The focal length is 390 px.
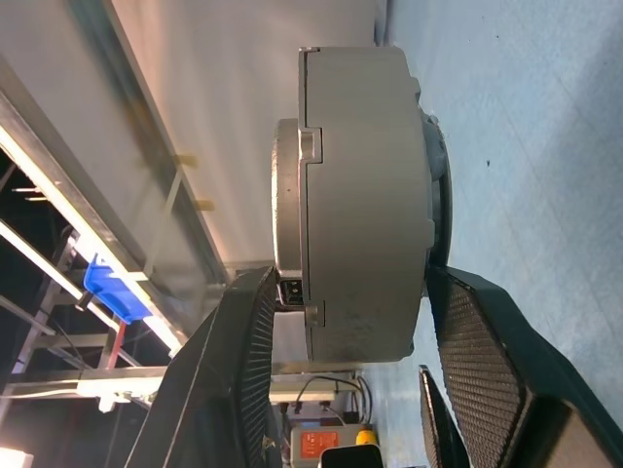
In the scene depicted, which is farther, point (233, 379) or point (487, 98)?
point (487, 98)

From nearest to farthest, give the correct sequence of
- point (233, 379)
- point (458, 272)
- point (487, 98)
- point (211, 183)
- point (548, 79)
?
1. point (233, 379)
2. point (458, 272)
3. point (548, 79)
4. point (487, 98)
5. point (211, 183)

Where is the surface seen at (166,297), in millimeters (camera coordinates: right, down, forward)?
(-291, 132, 786)

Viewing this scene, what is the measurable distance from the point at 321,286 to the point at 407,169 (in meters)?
0.033

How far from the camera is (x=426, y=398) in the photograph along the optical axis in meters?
0.149

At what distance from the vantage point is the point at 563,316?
0.159 meters

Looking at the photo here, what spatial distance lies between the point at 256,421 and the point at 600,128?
156mm

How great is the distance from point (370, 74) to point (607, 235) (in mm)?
106

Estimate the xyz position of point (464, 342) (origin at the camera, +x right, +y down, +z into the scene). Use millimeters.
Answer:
(32, 22, 78)

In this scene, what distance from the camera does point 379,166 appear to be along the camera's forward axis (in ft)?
0.289

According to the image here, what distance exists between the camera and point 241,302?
77mm

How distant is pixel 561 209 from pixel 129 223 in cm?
61.7

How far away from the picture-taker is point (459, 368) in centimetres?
8.1

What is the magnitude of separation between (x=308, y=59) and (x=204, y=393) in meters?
0.090

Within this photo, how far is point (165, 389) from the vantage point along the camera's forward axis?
2.49 inches

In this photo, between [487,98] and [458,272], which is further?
[487,98]

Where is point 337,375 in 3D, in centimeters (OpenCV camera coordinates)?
(7.0, 34.5, 93.2)

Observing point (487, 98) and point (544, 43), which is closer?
point (544, 43)

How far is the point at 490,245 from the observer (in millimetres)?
232

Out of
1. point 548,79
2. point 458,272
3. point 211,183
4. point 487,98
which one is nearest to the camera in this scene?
point 458,272

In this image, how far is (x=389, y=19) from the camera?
56.6cm

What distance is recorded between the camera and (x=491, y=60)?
229 millimetres
